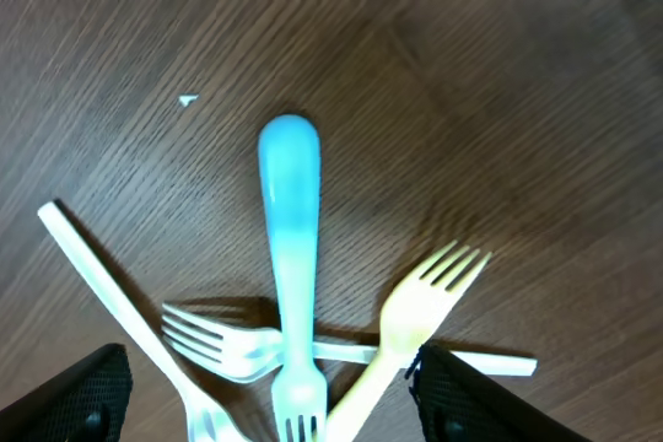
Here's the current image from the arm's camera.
**Question:** how do i move the hand so it points straight at the pale blue utensil seen at <290, 221>, left/right and up/down
[cm]
**Answer:** right: 0.6 cm, up: 0.7 cm

**Question:** How far do the fingertips need to slide left or right to match up with the loose white forks seen at <215, 344>? [cm]
**Answer:** left: 2.5 cm

**Question:** What is the forward (approach-axis) distance from the jaw tips to the pale blue utensil seen at <290, 221>? [cm]
**Answer:** around 6.2 cm

**Question:** Is the yellow fork seen at <429, 301> within a radius of 13 cm around the gripper fingertips? Return a boolean.
**Answer:** true

**Question:** What distance is the loose white forks seen at <215, 344> from the camera at? [cm]
**Answer:** around 16.8 cm

